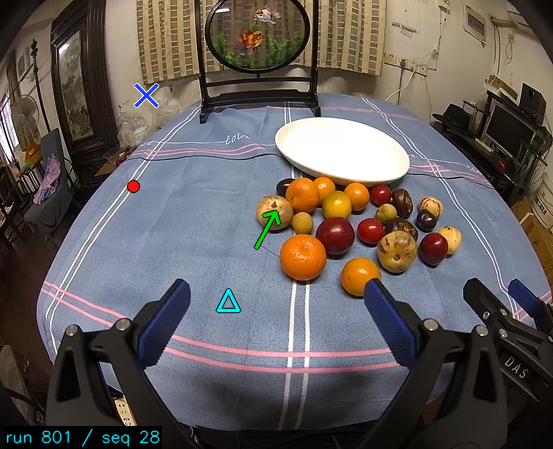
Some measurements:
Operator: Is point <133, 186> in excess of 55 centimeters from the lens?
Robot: No.
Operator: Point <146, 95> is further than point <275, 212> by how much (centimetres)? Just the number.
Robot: 83.3
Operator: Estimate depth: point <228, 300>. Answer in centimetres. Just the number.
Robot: 19.0
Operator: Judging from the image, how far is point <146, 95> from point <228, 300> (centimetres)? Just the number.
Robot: 153.9
